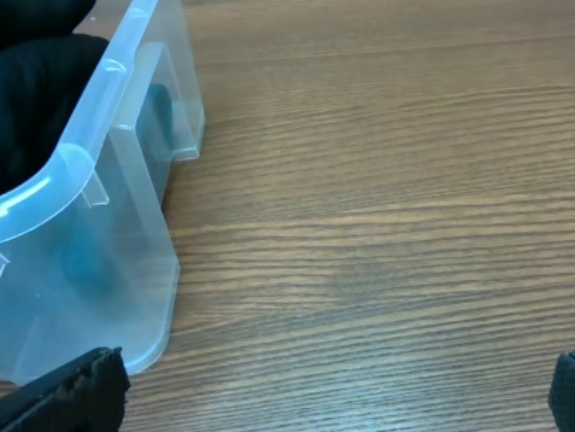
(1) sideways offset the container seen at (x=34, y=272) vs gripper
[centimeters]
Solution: left 11.0 cm
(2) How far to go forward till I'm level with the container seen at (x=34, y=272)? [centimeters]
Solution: approximately 6.8 cm
